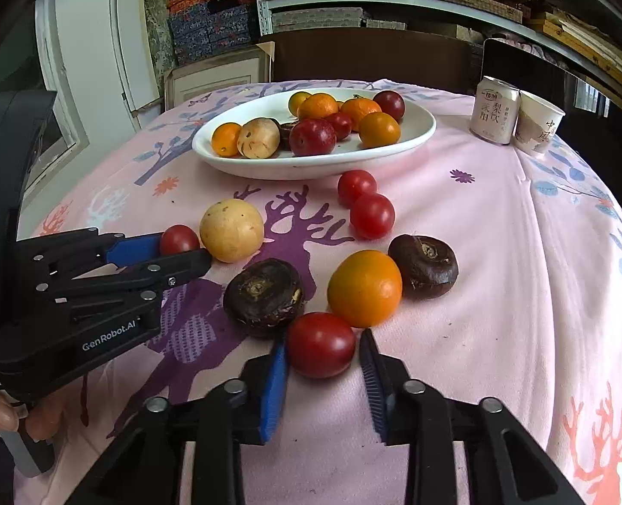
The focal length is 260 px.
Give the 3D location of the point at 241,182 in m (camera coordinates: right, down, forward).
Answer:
(-0.063, -0.064, 0.228)

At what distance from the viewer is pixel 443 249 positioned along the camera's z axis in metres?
0.133

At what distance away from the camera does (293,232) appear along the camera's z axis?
180mm

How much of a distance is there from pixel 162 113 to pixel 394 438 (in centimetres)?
168.0

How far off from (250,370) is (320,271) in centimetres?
8.1

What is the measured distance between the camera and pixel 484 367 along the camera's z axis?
104 millimetres

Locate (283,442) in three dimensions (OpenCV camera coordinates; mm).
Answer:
(-14, 83, 94)

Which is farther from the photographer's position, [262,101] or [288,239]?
[262,101]

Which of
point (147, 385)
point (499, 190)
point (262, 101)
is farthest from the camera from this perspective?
point (262, 101)

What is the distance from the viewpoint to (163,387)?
0.113 metres

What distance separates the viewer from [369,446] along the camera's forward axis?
0.090 meters

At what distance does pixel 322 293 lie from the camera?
0.145 metres

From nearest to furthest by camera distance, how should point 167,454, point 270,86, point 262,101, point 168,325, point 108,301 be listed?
point 167,454
point 108,301
point 168,325
point 262,101
point 270,86

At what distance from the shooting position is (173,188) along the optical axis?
0.790 ft

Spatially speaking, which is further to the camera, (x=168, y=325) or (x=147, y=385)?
(x=168, y=325)

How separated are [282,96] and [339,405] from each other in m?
0.379

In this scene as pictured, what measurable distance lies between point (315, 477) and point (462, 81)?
119.1 cm

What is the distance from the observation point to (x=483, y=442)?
45 mm

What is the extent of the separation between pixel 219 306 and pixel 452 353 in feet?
0.431

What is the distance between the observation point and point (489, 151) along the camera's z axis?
25.5 centimetres

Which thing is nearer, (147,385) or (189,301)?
(147,385)

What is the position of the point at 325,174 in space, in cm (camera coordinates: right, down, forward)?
(1.0, -5.7, 18.7)

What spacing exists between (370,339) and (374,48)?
1127 millimetres
